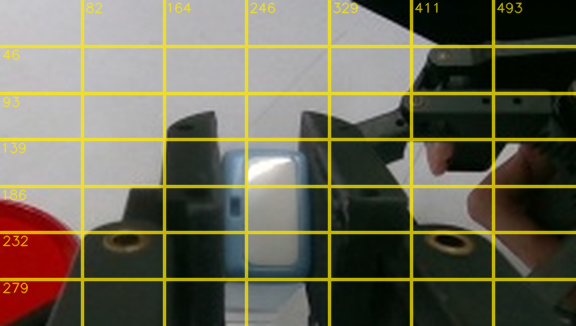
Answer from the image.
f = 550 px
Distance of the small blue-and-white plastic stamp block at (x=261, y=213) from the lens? 10.4 cm
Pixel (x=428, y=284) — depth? 7.2 cm
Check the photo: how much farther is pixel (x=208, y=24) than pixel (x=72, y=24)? 5.5 cm
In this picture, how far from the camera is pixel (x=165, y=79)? 32.8 cm
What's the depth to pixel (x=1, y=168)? 23.7 cm
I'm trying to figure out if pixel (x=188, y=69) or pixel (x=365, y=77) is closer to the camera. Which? pixel (x=188, y=69)
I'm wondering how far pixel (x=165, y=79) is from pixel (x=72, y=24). 7.1 cm
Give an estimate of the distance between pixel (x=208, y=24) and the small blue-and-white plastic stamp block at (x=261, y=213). 30.8 cm
